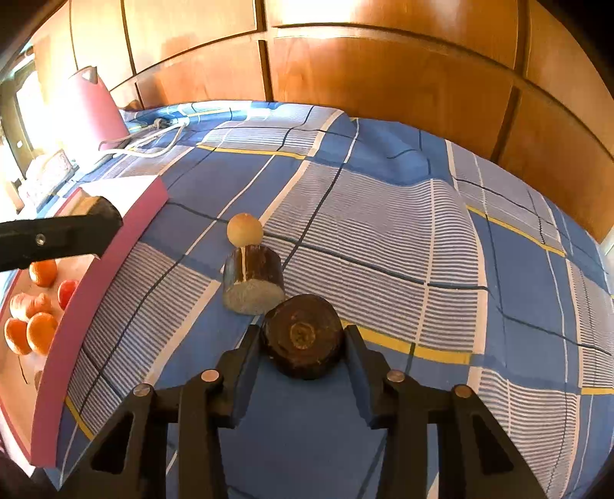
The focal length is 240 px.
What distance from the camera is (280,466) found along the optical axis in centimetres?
8.3

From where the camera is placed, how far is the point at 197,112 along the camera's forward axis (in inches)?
14.58

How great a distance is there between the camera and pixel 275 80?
299 mm

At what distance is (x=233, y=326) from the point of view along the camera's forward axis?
5.24 inches

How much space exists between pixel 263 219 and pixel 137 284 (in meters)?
0.114

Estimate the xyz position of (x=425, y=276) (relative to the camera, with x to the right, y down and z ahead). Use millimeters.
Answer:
(83, 6, 143)

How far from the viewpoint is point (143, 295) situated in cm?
14.2

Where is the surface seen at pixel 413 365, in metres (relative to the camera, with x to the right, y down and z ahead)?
(0.062, 0.054, 0.113)

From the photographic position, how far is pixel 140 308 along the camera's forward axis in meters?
0.136

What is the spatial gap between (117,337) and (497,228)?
1.102 ft

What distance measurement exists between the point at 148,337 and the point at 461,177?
32.7cm

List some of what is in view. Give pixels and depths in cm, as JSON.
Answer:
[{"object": "dark fruit", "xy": [302, 336], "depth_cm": 10.6}]

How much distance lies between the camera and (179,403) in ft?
0.211

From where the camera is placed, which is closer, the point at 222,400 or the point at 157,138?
the point at 222,400

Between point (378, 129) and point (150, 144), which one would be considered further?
point (150, 144)

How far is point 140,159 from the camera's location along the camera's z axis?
28.9 cm

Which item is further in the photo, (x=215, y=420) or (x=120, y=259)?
(x=120, y=259)

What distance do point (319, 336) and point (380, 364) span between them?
3.3 centimetres
